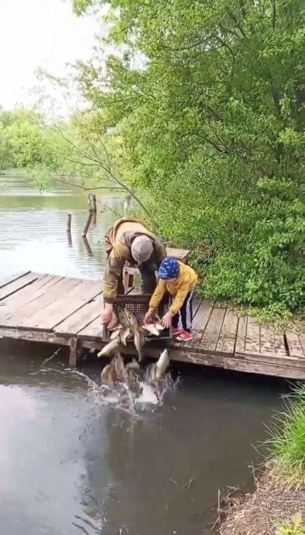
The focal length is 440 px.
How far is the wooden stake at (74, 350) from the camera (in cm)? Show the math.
Edge pixels: (74, 337), (73, 367)
Actual size ≈ 37.8 cm
Apparent size = √((74 − 73)² + (367 − 337)²) = 30 px
Depth = focal length × actual size ÷ apparent size = 440 × 37.8 ÷ 30 = 554.4 cm
